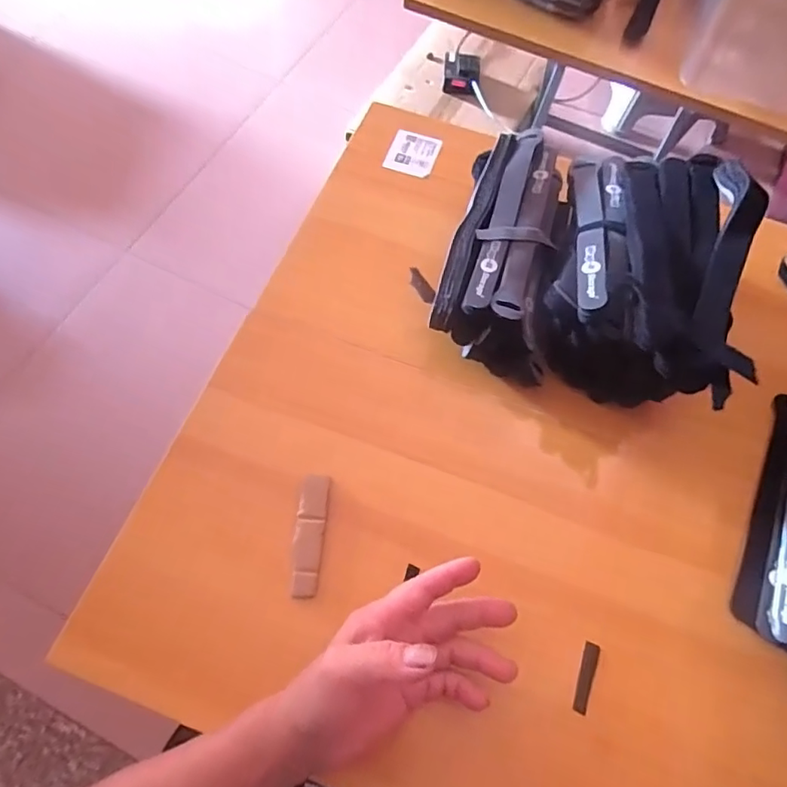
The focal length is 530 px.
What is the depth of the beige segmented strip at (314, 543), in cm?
39.6
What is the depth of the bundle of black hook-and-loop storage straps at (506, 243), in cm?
46.1
